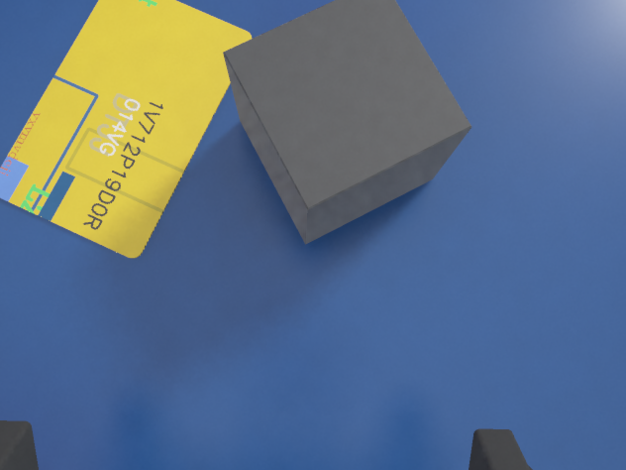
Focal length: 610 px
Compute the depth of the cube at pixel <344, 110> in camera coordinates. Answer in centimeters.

approximately 15.3 cm

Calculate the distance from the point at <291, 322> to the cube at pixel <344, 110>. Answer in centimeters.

approximately 7.0 cm

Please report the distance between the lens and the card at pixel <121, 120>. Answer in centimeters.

approximately 20.0 cm

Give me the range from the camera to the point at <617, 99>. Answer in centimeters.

approximately 20.6 cm

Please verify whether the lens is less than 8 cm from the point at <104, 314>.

no

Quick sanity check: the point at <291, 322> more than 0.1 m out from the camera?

yes

